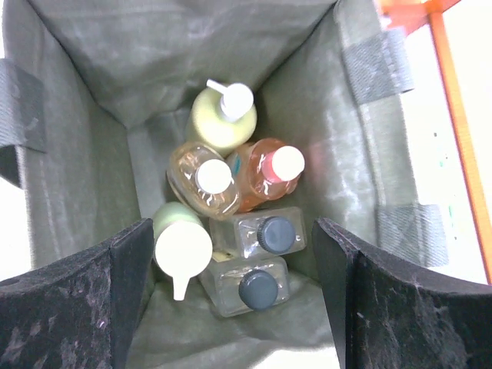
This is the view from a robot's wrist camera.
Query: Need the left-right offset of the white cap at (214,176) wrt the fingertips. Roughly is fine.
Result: Something like 2 cm left.
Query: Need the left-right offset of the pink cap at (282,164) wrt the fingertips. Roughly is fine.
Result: Something like 4 cm right.
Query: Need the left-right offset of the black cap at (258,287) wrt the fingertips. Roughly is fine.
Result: Something like 2 cm right.
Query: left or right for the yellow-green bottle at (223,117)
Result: Looks like left.
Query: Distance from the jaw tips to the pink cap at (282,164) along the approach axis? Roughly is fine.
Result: The pink cap at (282,164) is 10 cm ahead.
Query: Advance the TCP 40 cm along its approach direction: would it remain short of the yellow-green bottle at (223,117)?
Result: nope
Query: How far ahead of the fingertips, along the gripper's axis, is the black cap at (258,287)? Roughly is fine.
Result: Roughly 2 cm ahead of the tips.
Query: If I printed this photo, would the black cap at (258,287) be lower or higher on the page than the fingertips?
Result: The black cap at (258,287) is lower in the photo.
